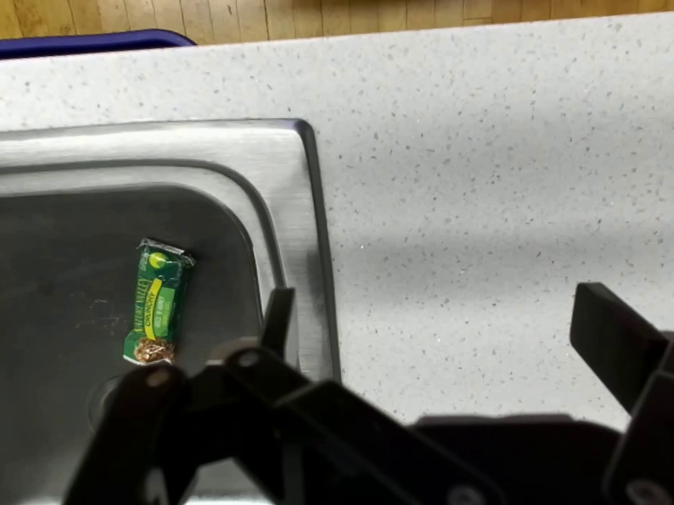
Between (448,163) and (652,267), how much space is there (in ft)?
0.489

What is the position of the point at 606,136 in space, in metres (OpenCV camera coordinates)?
(0.155, -0.067, 0.293)

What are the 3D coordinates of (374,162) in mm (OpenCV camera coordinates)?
(22, -54, 304)

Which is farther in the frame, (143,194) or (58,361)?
(58,361)

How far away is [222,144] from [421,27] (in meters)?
0.938

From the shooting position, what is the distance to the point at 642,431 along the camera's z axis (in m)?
0.081

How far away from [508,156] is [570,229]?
6.3 centimetres

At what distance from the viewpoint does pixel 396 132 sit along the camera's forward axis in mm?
297

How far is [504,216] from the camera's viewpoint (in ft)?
1.031

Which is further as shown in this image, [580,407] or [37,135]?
[580,407]

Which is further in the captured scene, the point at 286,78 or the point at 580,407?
the point at 580,407

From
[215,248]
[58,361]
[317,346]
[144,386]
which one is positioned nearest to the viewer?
[144,386]

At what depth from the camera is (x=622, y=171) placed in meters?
0.301

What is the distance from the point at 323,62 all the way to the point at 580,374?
10.64 inches

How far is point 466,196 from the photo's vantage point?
31.0 centimetres

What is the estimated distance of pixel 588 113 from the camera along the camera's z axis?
0.289m

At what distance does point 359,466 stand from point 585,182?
0.909ft

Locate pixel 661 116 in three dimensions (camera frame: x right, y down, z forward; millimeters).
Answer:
(183, -77, 288)

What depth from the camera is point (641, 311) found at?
33.6 cm

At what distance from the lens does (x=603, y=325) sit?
142mm

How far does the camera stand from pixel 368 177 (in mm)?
308

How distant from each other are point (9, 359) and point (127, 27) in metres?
0.862

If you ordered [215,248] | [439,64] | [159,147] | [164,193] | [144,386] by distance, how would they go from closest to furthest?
1. [144,386]
2. [439,64]
3. [159,147]
4. [164,193]
5. [215,248]
